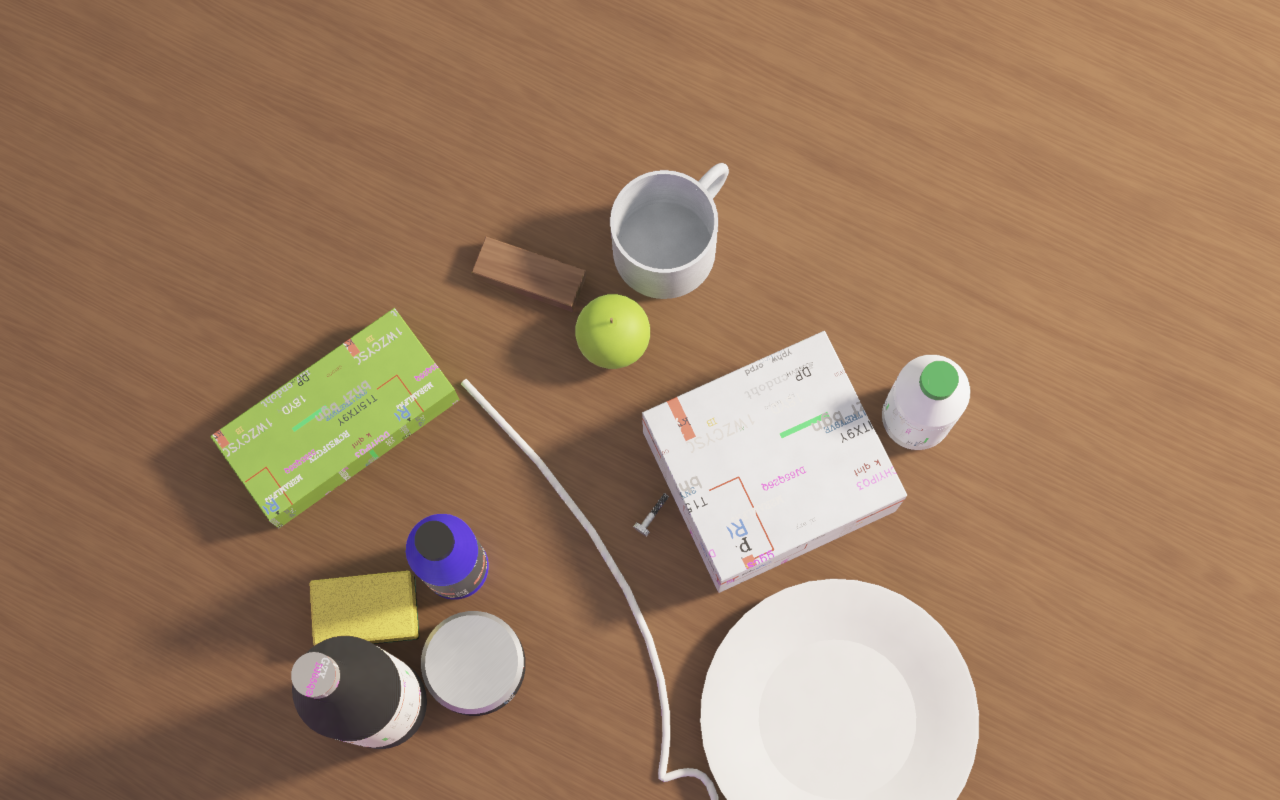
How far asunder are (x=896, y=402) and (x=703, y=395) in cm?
15.9

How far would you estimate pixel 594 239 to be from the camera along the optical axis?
1.585 meters

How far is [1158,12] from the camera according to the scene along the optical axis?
162.9 cm

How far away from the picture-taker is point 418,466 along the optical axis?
5.051 feet

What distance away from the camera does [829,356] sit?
147.7 centimetres

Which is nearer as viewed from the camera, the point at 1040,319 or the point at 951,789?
the point at 951,789

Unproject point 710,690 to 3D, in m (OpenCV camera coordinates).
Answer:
(0.058, 0.241, 1.471)

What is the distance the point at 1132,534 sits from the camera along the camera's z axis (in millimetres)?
1518

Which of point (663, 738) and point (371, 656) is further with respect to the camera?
point (663, 738)

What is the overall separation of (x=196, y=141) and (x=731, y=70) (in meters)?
0.491

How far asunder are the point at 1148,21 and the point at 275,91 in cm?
80.3

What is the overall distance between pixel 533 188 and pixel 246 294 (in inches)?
10.73

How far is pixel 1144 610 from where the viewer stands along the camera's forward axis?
1.503 metres

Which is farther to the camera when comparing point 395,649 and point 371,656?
point 395,649

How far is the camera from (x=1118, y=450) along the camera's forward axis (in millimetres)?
1535

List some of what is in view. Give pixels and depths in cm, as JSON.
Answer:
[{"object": "can", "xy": [473, 663], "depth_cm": 146.5}, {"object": "box", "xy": [772, 461], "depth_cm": 145.7}]

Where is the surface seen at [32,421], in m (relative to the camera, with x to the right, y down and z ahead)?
(-0.532, 0.019, 1.553)

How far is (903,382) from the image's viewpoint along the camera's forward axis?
1448 mm
